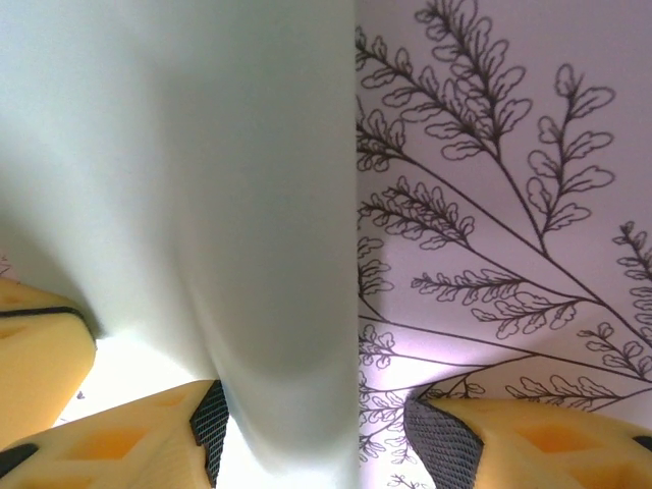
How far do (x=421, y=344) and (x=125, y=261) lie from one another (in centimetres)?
6.3

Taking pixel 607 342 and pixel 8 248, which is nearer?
pixel 607 342

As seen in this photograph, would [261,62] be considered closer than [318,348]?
Yes

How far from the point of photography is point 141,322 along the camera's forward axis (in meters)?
0.09

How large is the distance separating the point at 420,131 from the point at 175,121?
38 mm

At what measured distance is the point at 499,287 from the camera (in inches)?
2.58

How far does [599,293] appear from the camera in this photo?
0.06 metres

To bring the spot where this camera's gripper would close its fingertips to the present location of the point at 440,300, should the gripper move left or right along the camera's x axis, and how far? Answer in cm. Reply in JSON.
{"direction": "right", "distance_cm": 1.8}

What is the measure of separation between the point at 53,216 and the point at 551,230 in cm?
9.3

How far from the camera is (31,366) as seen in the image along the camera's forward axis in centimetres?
8.3

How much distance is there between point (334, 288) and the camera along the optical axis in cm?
7.2

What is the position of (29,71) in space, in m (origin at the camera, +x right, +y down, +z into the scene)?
(-0.049, -0.028, 0.065)

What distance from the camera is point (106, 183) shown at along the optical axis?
0.239 feet

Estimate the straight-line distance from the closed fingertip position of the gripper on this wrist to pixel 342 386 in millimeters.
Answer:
9

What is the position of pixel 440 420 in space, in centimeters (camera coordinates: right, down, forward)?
(2.2, 3.5, 7.9)

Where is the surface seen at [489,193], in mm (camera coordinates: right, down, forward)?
(23, -7, 58)

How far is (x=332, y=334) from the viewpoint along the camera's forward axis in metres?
0.08

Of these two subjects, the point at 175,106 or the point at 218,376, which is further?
the point at 218,376

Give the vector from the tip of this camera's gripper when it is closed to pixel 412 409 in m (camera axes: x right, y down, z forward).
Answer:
(0.016, -0.001, -0.009)

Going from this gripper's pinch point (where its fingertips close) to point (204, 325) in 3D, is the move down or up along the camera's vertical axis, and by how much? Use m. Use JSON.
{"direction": "up", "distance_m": 0.018}

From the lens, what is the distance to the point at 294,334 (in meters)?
0.08

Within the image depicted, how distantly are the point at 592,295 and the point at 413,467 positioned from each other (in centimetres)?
6.3

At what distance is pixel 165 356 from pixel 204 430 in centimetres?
2.4

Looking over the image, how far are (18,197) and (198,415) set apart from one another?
0.06m

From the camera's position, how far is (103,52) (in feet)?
0.19
